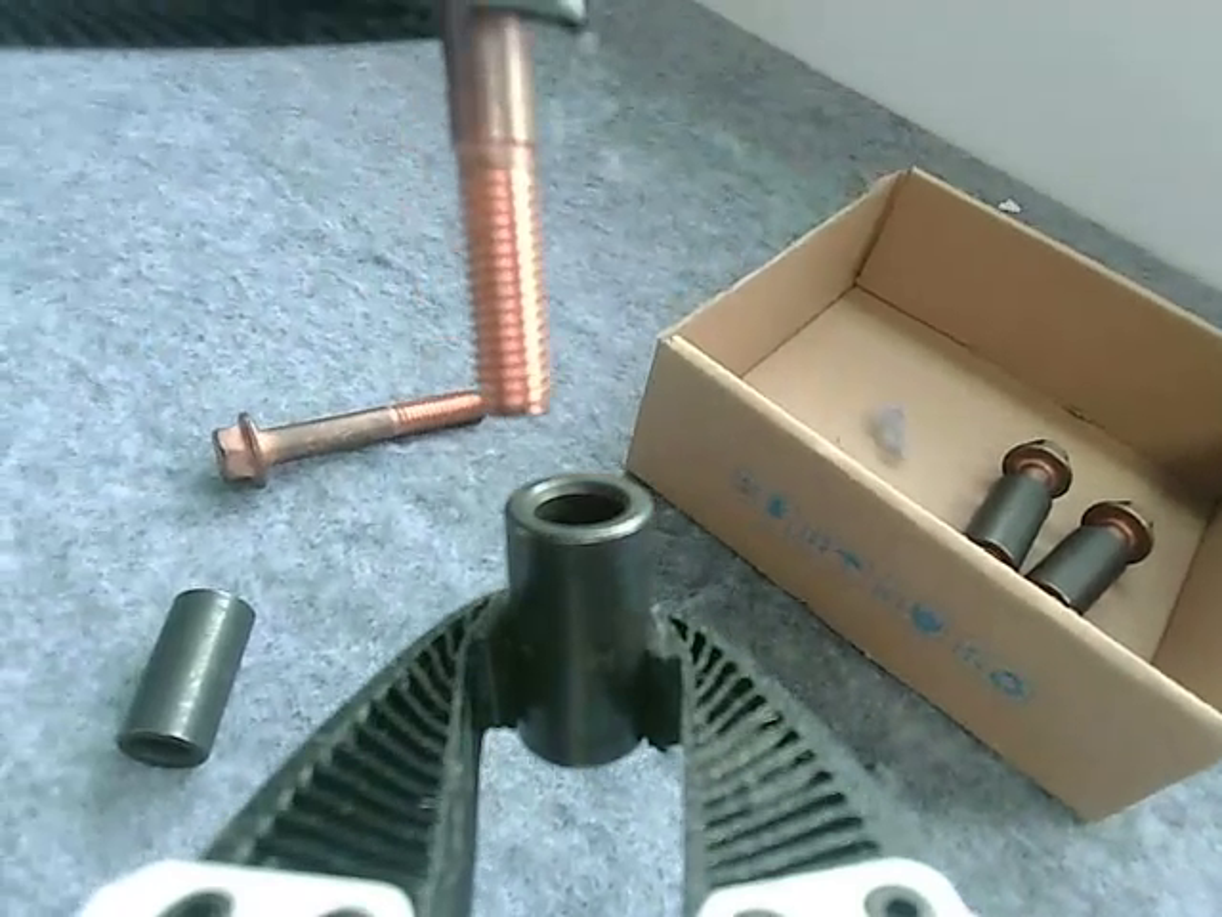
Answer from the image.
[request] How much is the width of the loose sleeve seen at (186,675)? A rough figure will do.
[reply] Something like 2 centimeters.
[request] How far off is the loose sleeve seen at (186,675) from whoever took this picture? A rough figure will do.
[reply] I'd say 18 centimeters.
